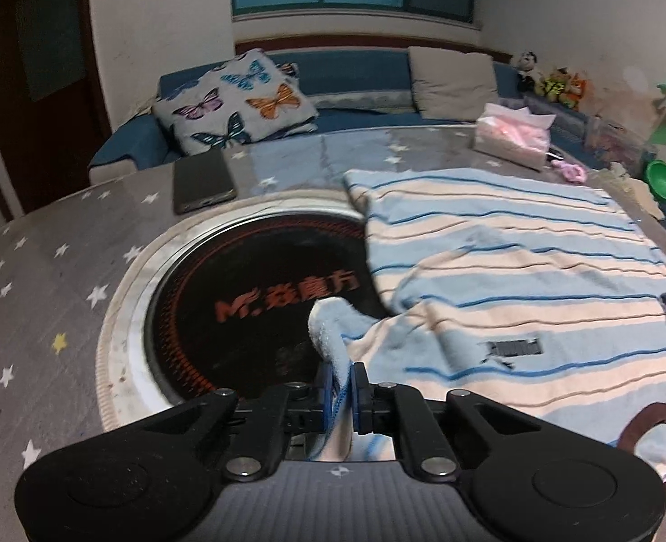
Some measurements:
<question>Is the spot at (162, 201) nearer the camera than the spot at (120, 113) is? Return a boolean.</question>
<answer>true</answer>
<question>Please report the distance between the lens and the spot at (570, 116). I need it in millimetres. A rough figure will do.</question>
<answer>1505</answer>
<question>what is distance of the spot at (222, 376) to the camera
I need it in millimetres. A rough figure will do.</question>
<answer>206</answer>
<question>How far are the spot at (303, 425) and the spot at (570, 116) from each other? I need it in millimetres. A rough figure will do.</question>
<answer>2266</answer>
